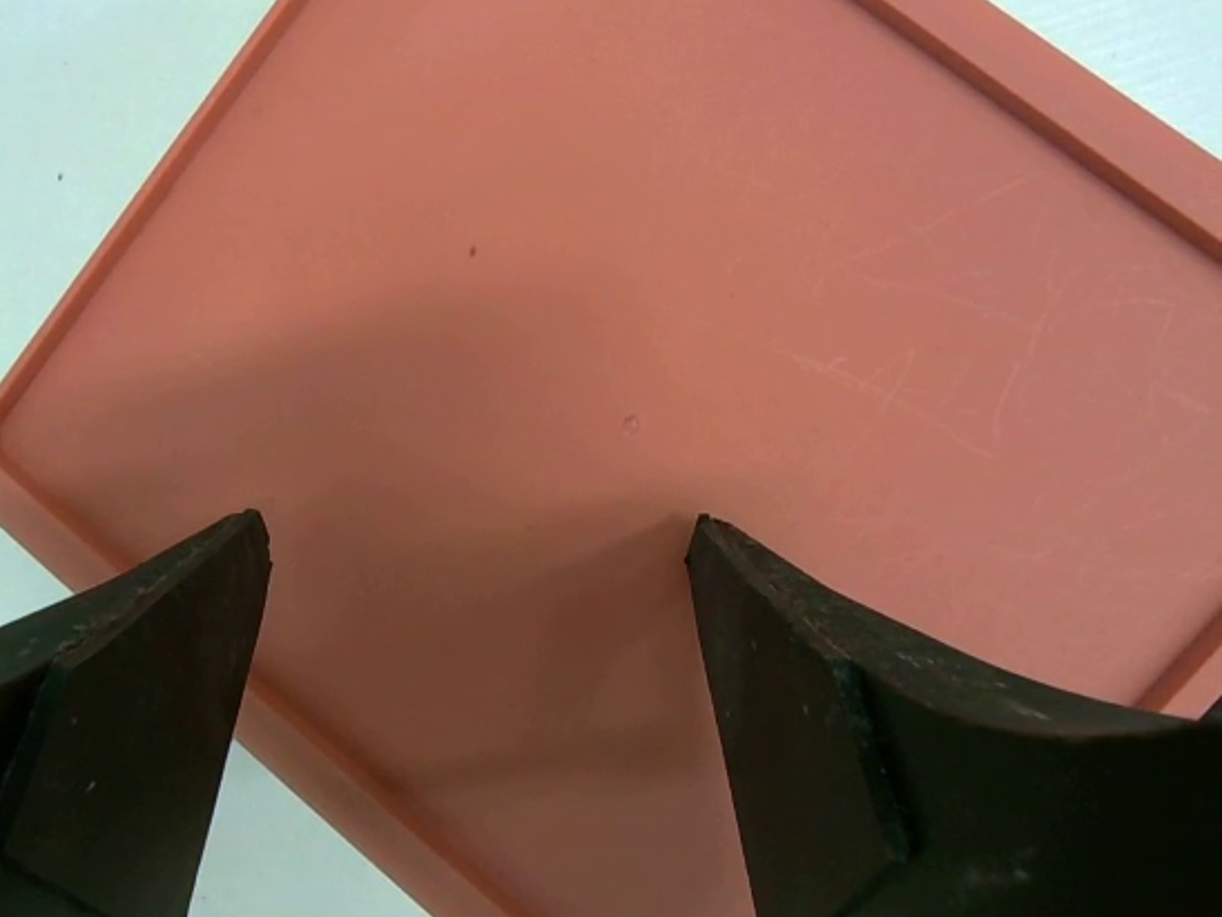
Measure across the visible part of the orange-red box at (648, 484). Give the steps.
Physical size ≈ 18.6 cm
Endpoints: (376, 863), (993, 7)
Size in the image = √((993 − 376)² + (863 − 7)²) = 1055 px
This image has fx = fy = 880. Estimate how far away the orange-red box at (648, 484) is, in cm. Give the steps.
Depth = focal length × physical size / size in the image = 880 × 18.6 / 1055 = 15.5 cm
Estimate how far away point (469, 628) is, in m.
0.157
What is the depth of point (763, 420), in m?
0.151
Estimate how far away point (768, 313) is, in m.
0.151
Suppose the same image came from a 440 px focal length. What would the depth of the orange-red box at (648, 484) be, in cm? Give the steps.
Depth = focal length × physical size / size in the image = 440 × 18.6 / 1055 = 7.8 cm
